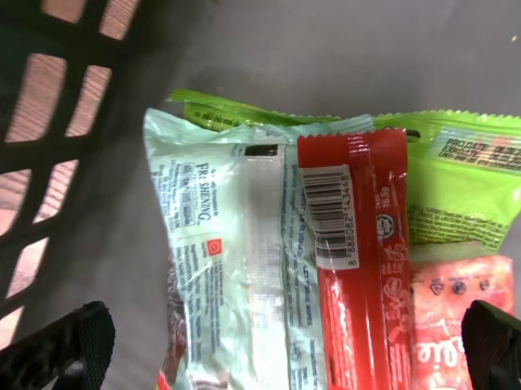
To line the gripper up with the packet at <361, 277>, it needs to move 2.4 centimetres to the right.
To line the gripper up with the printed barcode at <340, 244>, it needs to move 1.7 centimetres to the right.
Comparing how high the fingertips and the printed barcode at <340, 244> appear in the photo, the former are lower.
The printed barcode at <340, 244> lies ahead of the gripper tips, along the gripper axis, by 2.3 centimetres.
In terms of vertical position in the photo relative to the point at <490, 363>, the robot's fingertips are further up.
